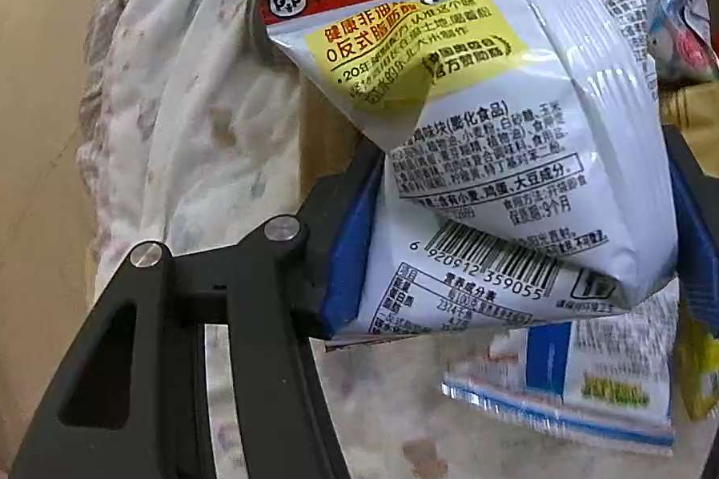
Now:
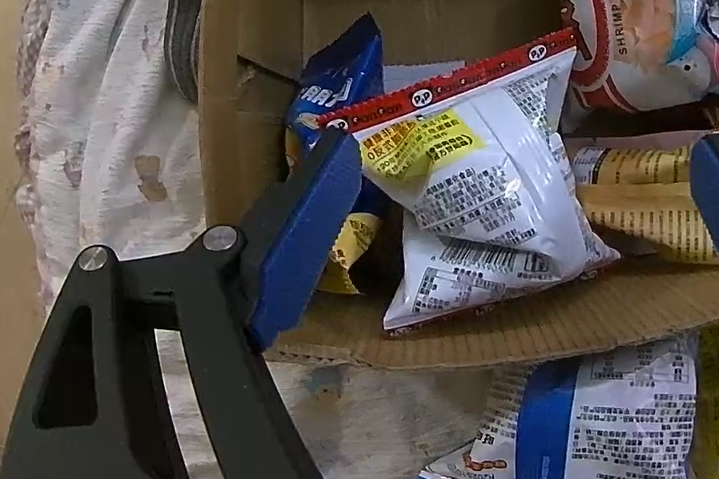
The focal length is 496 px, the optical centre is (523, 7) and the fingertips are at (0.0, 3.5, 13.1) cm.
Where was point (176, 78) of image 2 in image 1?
[254, 44]
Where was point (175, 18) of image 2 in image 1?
out of view
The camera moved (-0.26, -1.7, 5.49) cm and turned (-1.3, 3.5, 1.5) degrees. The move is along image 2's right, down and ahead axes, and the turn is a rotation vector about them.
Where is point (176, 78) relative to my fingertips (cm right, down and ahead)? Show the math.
Same point in image 1: (254, 44)
Lens distortion: too large to triangulate
Estimated depth ~ 21.1 cm
Right of the camera ~ -18.2 cm
Down from the camera ~ 3.8 cm
Offset = (right, down, depth) - fingertips = (-18.2, 3.8, 21.1) - (0.0, 3.5, 13.1) = (-18.2, 0.3, 8.0) cm
Between the fingers? no
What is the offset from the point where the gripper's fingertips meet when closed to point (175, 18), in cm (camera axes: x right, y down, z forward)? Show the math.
Same point in image 1: out of view, so can't triangulate
Estimated depth ~ 21.0 cm
Right of the camera ~ -18.0 cm
Down from the camera ~ 0.6 cm
Offset = (right, down, depth) - fingertips = (-18.0, 0.6, 21.0) - (0.0, 3.5, 13.1) = (-18.0, -2.9, 7.9) cm
Between the fingers? no
